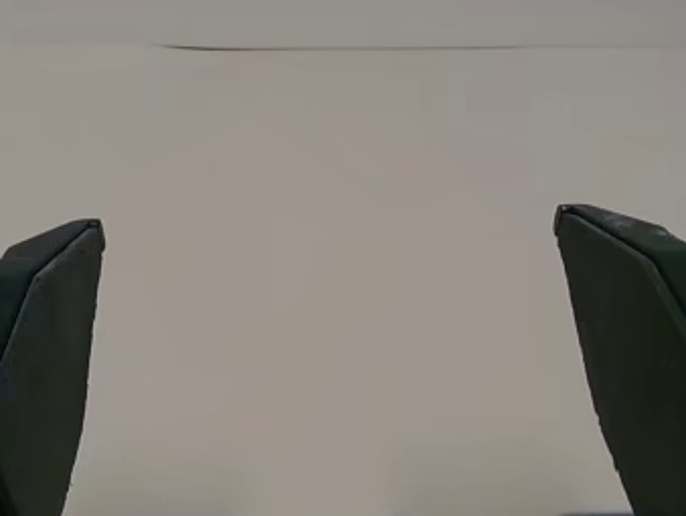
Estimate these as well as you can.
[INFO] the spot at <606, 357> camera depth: 11 cm.
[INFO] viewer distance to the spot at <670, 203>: 30 cm.
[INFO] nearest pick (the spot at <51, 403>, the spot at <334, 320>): The spot at <51, 403>.
